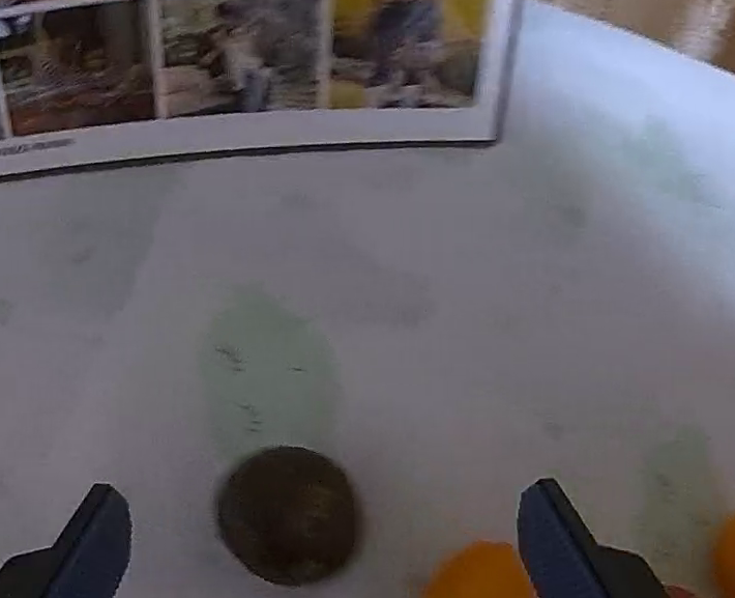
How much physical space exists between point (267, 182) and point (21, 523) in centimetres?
15.9

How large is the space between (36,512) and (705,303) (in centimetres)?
27.4

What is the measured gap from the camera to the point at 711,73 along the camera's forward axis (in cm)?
33.0

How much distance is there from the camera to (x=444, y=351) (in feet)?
0.73

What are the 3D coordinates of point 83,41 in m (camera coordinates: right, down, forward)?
(-0.106, -0.099, 0.211)

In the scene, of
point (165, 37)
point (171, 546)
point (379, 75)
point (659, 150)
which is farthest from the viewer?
point (659, 150)

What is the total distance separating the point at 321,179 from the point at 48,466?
153 mm

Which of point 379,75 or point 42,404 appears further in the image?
point 379,75

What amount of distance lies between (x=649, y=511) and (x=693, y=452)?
0.03 metres

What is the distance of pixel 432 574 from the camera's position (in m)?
0.18

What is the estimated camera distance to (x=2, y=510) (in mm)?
166

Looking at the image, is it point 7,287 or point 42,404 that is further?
point 7,287

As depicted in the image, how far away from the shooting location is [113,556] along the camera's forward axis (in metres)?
0.10

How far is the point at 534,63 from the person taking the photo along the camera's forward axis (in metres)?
0.33

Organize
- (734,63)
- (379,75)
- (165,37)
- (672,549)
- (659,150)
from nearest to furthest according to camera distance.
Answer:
1. (672,549)
2. (165,37)
3. (379,75)
4. (659,150)
5. (734,63)

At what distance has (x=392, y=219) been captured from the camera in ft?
0.83

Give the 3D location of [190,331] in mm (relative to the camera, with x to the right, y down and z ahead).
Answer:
(-60, 11, 212)

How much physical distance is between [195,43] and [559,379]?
186 millimetres

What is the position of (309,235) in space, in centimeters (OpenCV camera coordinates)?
(-2.2, -2.4, 24.2)

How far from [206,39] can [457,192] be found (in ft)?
0.39

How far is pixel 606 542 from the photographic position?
192mm

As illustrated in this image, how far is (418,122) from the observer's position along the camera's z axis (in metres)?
0.27
